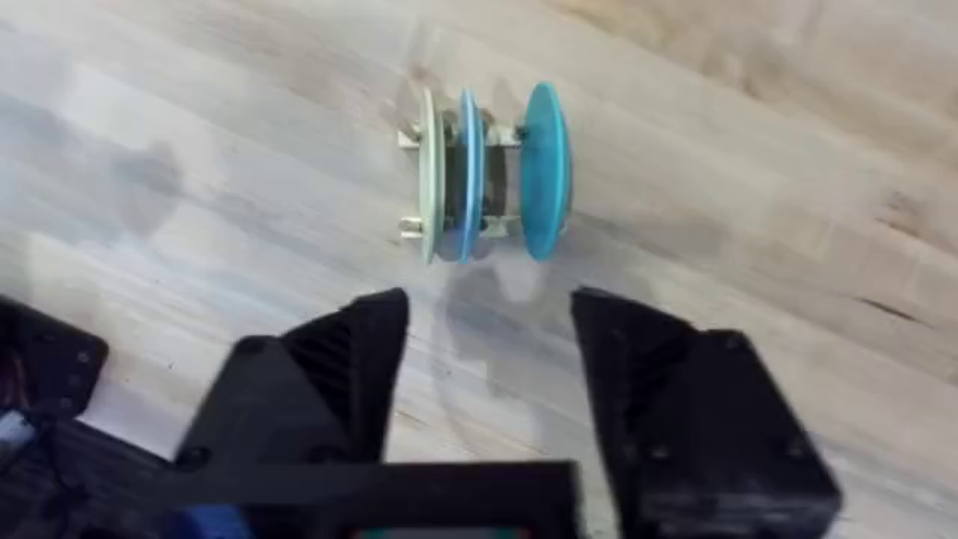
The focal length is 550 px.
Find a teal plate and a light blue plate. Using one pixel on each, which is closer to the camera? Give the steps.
Teal plate: pixel (545, 169), depth ~ 33.5 cm
Light blue plate: pixel (473, 174), depth ~ 29.9 cm
Depths: 29.9 < 33.5
Answer: light blue plate
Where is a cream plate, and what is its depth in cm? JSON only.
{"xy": [430, 174], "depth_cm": 31.9}
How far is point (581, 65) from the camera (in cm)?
41.7
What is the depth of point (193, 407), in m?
0.45
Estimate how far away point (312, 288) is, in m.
0.44
